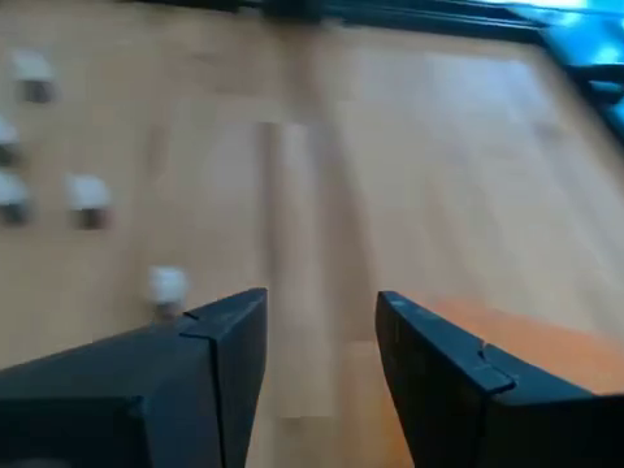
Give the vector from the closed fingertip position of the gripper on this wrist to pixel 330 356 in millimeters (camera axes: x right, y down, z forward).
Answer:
(8, 64, 178)

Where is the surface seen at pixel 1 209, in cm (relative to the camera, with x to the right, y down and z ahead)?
(-22.0, -1.7, 28.7)

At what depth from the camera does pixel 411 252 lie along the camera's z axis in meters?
0.355

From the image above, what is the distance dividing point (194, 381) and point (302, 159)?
35.2 centimetres

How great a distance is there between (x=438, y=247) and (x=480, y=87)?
27.2 cm

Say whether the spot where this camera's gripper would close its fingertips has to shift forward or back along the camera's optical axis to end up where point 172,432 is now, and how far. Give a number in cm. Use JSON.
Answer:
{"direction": "back", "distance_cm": 6.5}

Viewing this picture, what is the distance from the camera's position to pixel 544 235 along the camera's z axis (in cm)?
39.6

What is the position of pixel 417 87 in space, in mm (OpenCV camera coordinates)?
(124, -172, 505)

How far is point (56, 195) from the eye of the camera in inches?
12.67

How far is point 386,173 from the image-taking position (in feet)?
1.336

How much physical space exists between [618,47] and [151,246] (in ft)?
2.224

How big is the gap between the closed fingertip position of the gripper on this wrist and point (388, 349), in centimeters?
1.9

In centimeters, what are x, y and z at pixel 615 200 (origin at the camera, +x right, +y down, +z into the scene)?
(30.7, -3.4, 44.4)

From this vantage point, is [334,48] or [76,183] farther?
[334,48]

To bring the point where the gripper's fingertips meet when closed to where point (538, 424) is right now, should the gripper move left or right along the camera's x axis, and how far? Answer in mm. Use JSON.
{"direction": "right", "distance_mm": 22}

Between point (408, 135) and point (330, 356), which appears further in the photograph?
point (408, 135)

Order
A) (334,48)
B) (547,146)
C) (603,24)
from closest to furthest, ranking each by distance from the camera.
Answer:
(547,146), (334,48), (603,24)

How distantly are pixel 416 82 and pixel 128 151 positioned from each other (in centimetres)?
34.0

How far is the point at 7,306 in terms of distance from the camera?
26.3 cm

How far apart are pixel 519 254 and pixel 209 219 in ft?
0.874

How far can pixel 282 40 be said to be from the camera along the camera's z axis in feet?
1.696

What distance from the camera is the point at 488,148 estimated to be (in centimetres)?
45.9

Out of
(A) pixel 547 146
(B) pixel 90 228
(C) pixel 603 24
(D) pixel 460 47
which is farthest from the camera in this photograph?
(C) pixel 603 24

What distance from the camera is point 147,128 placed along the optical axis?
386 mm

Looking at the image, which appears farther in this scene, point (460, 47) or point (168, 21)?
point (460, 47)

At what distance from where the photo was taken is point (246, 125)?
412 millimetres

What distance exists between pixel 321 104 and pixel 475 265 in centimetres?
22.7
